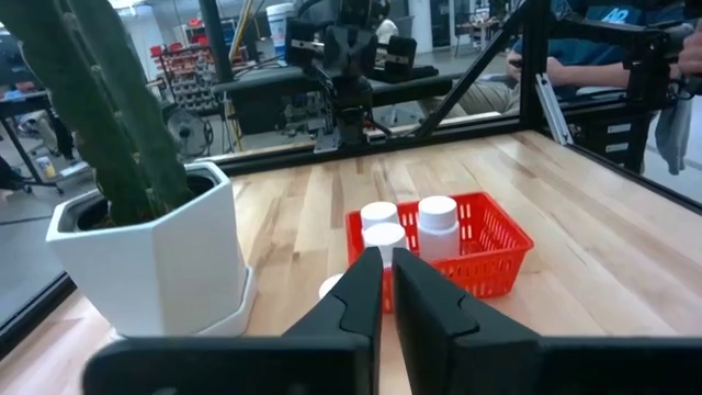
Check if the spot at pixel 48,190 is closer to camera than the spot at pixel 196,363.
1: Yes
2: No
2
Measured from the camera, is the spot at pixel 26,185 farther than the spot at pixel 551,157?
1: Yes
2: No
1
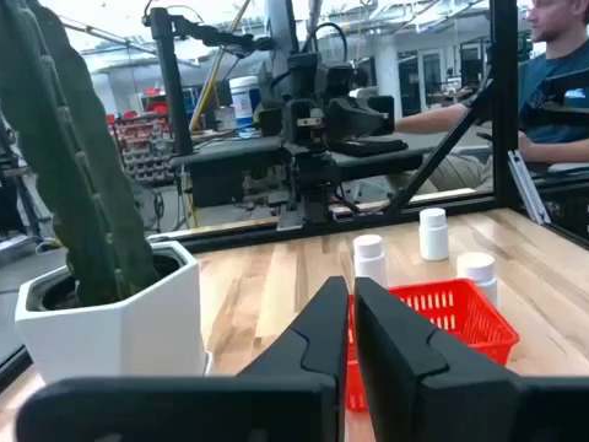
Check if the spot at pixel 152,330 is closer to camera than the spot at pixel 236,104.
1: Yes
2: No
1
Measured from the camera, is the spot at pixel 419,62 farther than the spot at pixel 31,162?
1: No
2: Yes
2
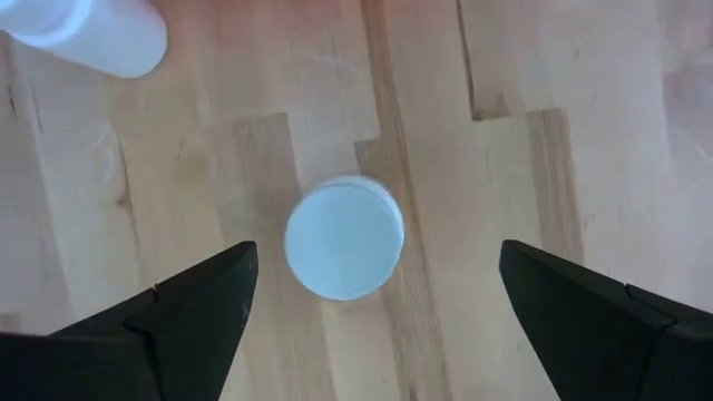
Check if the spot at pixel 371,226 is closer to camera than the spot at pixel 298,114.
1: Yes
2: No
1
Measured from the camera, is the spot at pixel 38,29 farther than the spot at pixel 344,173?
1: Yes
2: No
2
